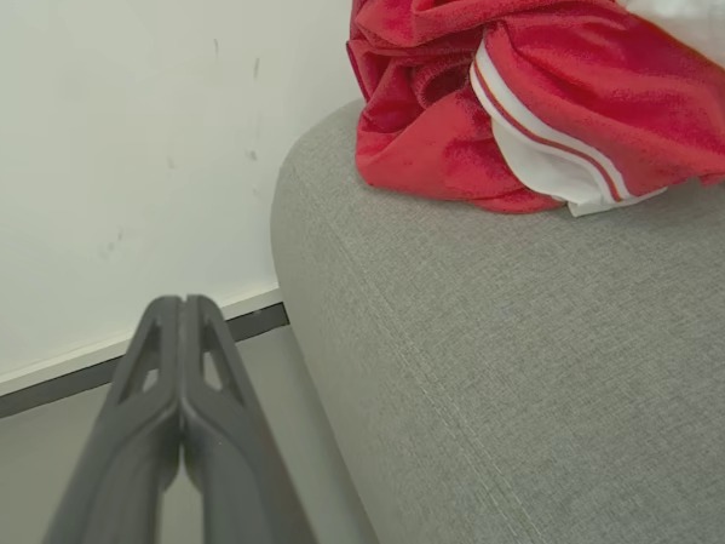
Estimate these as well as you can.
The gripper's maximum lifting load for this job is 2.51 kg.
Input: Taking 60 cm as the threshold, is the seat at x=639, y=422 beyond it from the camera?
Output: Nope.
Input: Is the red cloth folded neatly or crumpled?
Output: The red cloth is crumpled in a heap.
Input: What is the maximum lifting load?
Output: 2.51 kg
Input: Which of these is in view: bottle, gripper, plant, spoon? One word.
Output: Gripper
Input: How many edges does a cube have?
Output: 12 edges
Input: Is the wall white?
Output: Yes, with some marks.
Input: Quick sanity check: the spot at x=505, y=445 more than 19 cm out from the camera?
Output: Yep.
